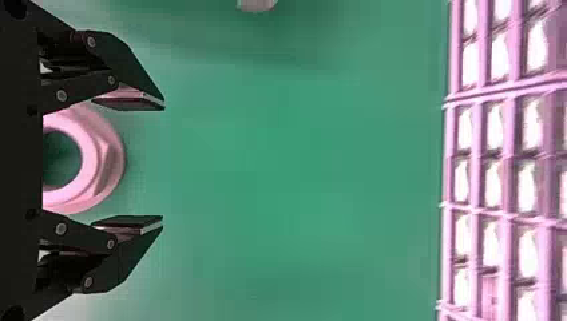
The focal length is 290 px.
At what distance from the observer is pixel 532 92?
0.354 m

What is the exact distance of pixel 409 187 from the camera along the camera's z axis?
1.444 ft

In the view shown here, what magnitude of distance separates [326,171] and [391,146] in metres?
0.116

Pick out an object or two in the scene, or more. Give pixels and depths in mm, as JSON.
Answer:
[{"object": "nut", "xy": [103, 161], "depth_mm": 253}]

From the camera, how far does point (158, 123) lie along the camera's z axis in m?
0.291

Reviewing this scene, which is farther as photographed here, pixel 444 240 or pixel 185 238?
pixel 444 240

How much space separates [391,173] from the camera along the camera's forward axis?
0.423 m

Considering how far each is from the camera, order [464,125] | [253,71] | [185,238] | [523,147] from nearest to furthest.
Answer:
[185,238] < [253,71] < [523,147] < [464,125]

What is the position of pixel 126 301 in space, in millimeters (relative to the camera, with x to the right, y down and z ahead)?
(-159, 139, 287)

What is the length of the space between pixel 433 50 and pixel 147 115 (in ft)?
1.406

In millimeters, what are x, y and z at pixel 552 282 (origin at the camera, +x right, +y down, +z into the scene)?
(314, 140, 335)

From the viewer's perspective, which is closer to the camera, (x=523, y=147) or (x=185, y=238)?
(x=185, y=238)

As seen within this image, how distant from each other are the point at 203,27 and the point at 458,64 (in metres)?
0.384

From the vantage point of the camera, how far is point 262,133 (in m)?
0.339

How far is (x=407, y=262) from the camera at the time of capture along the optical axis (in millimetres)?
441

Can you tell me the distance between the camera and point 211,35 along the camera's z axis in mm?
312

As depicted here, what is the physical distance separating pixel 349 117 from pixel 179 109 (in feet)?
0.711

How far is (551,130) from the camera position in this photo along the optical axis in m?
0.335
